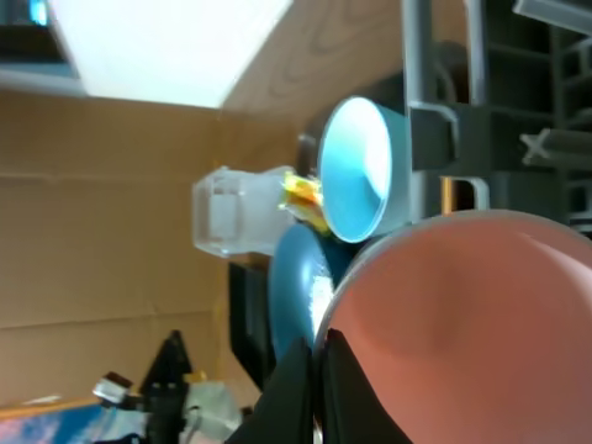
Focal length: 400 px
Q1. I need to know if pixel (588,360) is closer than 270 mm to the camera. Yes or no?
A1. Yes

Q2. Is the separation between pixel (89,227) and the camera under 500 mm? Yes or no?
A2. No

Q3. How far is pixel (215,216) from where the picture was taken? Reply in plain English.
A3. 845 mm, roughly.

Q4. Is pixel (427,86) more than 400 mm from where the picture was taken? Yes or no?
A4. No

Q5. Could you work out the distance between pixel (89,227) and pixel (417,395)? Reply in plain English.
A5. approx 1117 mm

